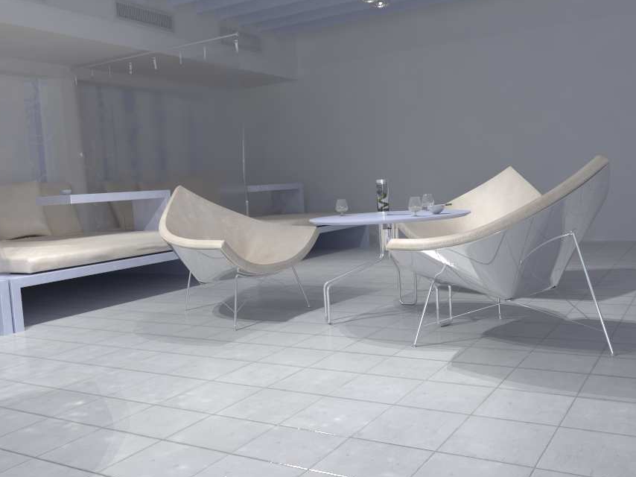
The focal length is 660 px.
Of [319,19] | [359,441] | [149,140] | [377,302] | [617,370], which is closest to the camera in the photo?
[359,441]

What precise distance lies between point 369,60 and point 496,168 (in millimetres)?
1923

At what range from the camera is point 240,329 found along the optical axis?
3365mm

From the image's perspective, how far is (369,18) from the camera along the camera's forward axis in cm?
752

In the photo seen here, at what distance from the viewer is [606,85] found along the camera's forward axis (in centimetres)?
634

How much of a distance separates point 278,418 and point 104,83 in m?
4.97

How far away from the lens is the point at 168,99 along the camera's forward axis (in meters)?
5.82

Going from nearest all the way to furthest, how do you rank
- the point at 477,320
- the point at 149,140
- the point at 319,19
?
1. the point at 477,320
2. the point at 149,140
3. the point at 319,19

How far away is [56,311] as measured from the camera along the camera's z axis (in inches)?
168

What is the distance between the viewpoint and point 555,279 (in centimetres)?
277

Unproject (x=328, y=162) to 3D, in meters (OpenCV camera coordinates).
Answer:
(0.12, -0.91, 7.97)

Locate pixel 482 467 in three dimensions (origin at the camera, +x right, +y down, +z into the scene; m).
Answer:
(0.40, 0.56, 1.61)

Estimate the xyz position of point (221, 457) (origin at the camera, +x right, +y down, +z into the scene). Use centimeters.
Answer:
(-26, 59, 176)

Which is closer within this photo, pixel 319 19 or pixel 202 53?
pixel 202 53

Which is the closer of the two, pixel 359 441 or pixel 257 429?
pixel 359 441

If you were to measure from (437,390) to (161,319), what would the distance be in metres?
2.02

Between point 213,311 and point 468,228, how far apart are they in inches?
68.8

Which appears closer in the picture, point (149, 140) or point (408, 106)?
point (149, 140)

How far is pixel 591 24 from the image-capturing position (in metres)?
6.36

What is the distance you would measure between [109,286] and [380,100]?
3.82m

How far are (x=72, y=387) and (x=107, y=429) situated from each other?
22.1 inches

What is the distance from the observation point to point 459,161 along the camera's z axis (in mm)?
7148

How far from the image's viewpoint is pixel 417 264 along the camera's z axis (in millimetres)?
2719
